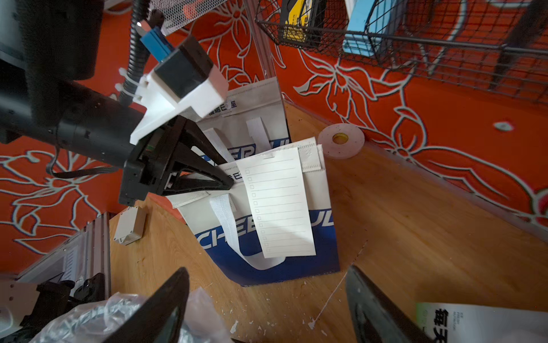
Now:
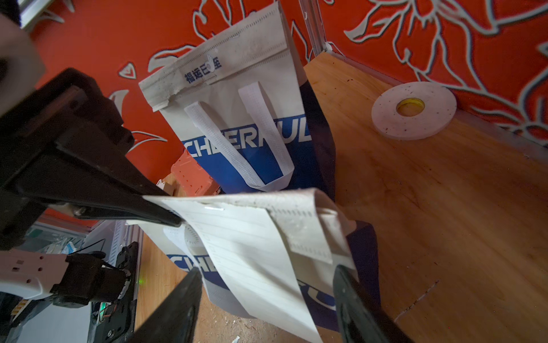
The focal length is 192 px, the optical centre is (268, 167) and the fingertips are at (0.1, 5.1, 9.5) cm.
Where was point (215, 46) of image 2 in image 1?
[234, 94]
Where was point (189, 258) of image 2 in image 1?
[220, 228]
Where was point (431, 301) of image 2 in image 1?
[365, 252]
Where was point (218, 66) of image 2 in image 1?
[234, 106]
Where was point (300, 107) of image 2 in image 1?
[286, 133]
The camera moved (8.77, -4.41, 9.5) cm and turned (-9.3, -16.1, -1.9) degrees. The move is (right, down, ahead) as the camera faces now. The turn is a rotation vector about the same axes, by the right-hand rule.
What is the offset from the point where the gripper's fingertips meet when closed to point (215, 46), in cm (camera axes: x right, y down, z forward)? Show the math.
In image 1: (234, 94)
Lens distortion: small
With the camera's turn undone = (234, 94) rotated by (9.3, 16.1, 1.9) degrees = (291, 56)
Shift in x = 291 - 215 = 76 px
Pixels from centre = 291 - 268 = 23 px
Depth = (focal length * move right - pixels from centre * move ahead) / shift = (192 * 8.77 - 23 * 9.5) / 76 = (1683.84 - 218.5) / 76 = 1465.34 / 76 = 19.3 cm
Right of the camera ≈ -5.3 cm
Down from the camera ≈ -11.3 cm
From the fingertips = (right, down, depth) - fingertips = (-5.3, -11.3, 19.3) - (0.1, 5.1, 9.5) = (-5.4, -16.4, 9.8) cm
Between the fingers? no
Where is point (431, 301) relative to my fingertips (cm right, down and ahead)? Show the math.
In image 1: (365, 252)
Lens distortion: small
With the camera's turn undone = (365, 252) rotated by (9.3, 16.1, 1.9) degrees = (433, 234)
Shift in y = 234 - 301 = -67 px
Pixels from centre = 234 - 167 = 67 px
Depth = (focal length * move down - pixels from centre * move ahead) / shift = (192 * (-4.41) - 67 * 9.5) / (-67) = (-846.72 - 636.5) / (-67) = -1483.22 / (-67) = 22.1 cm
Right of the camera ≈ 18.8 cm
Down from the camera ≈ 14.4 cm
From the fingertips = (right, down, depth) - fingertips = (18.8, 14.4, 22.1) - (0.1, 5.1, 9.5) = (18.7, 9.3, 12.6) cm
Between the fingers? no
